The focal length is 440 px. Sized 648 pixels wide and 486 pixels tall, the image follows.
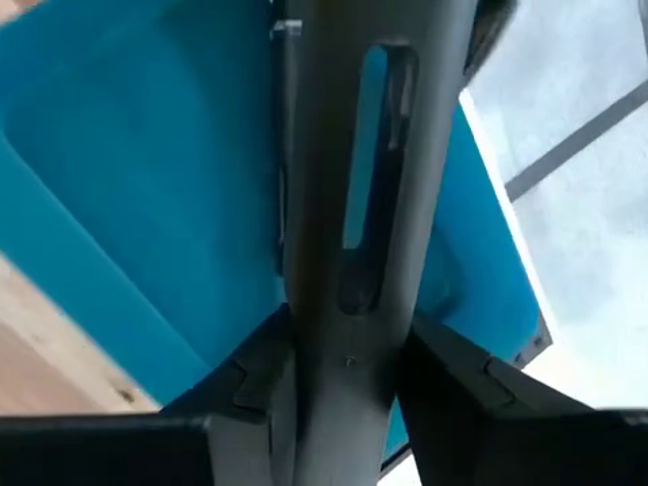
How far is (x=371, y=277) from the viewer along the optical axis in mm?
75

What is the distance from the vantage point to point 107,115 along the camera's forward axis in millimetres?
201

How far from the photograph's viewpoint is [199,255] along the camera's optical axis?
23.6cm

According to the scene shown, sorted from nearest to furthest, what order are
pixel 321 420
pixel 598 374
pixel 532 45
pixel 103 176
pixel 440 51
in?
pixel 440 51
pixel 321 420
pixel 103 176
pixel 532 45
pixel 598 374

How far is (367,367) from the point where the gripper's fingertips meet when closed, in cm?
2.9

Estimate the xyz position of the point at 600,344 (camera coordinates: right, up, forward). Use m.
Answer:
(1.074, -0.397, 1.731)

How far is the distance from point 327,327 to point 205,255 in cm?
17.2

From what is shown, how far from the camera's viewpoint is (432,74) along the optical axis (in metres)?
0.06

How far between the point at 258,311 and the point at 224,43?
144mm

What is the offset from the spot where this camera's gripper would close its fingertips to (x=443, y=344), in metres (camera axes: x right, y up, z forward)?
(0.015, 0.001, -0.029)

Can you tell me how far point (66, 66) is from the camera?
18.9 cm

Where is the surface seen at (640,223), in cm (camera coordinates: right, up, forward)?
(116.1, 7.2, 163.7)

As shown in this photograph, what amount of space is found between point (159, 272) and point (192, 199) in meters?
0.04

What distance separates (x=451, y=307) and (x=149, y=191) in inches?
7.88

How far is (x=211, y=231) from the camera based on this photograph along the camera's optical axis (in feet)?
0.77

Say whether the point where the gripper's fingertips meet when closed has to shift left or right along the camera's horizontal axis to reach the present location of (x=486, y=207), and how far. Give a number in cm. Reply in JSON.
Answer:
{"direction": "right", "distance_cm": 7.9}

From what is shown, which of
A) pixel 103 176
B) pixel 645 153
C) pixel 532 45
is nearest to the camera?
pixel 103 176

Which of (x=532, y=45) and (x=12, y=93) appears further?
(x=532, y=45)

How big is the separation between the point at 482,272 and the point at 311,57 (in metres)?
0.23

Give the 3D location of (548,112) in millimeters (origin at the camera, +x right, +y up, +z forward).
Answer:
(681, 395, 1348)

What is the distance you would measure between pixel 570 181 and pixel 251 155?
1.49m

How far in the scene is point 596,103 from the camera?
1416 millimetres

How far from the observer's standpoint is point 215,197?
23.0 centimetres

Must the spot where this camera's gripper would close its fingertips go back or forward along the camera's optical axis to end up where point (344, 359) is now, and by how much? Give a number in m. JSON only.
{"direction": "back", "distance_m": 0.029}

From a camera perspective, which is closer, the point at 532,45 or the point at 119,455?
the point at 119,455

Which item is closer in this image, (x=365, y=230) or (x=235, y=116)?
(x=365, y=230)

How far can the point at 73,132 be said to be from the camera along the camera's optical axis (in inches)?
7.79
